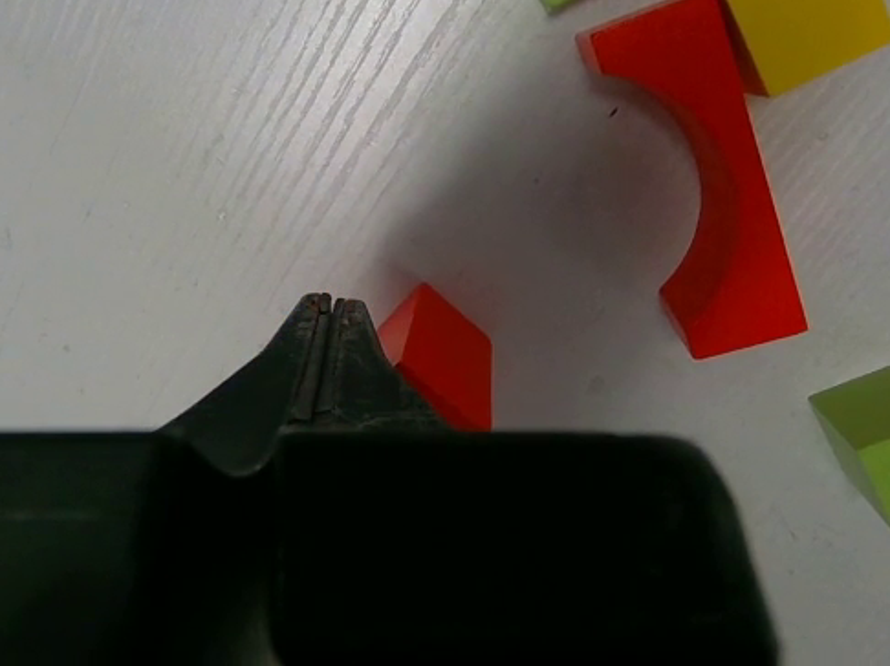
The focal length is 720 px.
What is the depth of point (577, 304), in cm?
18.4
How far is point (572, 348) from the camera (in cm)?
18.7
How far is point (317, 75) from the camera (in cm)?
18.0
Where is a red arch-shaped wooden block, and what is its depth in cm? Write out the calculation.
Location: (733, 299)
Opposite edges: (646, 11), (756, 343)
Size in the image = √((756 - 646)² + (343 - 11)²) = 350 px
Physical size ≈ 7.5 cm
Depth = focal length · physical size / size in the image = 720 · 7.5 / 350 = 15.4 cm
